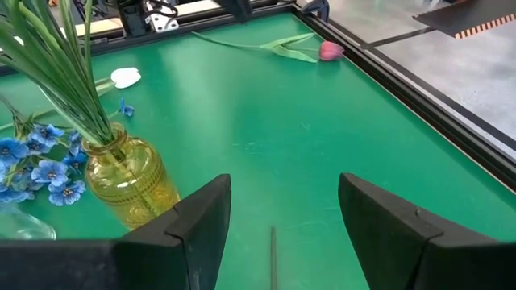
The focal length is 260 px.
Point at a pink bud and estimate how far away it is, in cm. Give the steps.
Position in the image: (330, 51)
Edges: (319, 51), (343, 51)
Apparent size = 343 - 319 = 24 px
Real size ≈ 4.5 cm
Depth = focal length · real size / apparent size = 260 · 4.5 / 24 = 48.8 cm
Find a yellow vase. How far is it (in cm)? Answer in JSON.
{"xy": [130, 182], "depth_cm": 21.8}
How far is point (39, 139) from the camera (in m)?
0.31
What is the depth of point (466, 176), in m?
0.31
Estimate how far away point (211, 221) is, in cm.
7.5
